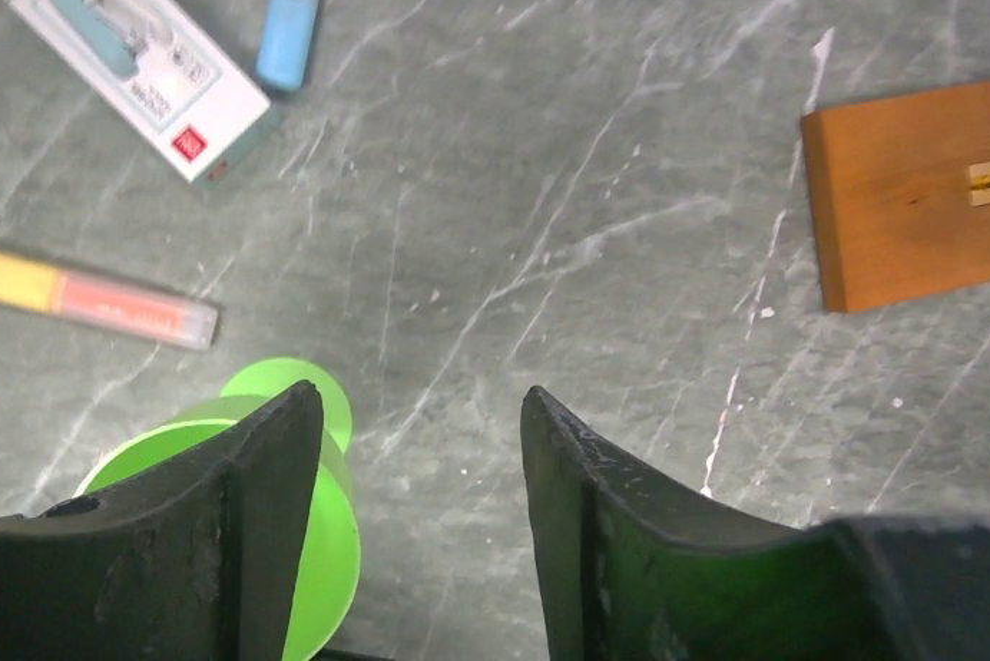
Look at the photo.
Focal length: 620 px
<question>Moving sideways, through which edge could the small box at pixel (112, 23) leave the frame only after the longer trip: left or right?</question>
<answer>Right</answer>
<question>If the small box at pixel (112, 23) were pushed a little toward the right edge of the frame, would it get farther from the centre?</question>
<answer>No</answer>
